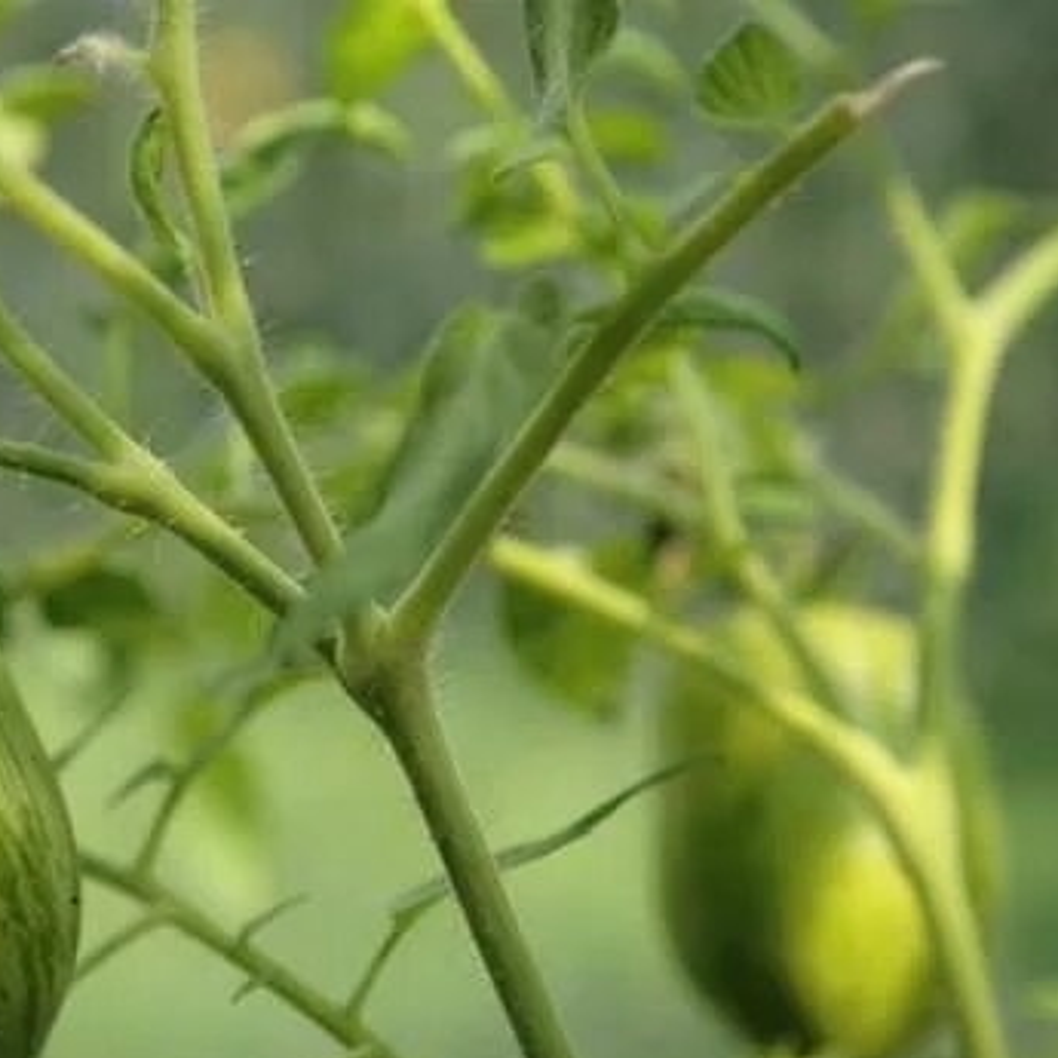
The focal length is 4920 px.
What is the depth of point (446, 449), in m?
0.51
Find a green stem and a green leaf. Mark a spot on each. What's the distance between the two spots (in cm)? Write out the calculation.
Green stem: at (41, 464), depth ≈ 54.2 cm
Green leaf: at (430, 461), depth ≈ 50.6 cm
Offset in the image plane ≈ 4.1 cm
Depth offset = 54.2 - 50.6 = 3.6 cm
Total distance = √(offset in the image plane² + depth offset²) = √(4.1² + 3.6²) = 5.5 cm
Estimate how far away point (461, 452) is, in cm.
50.8
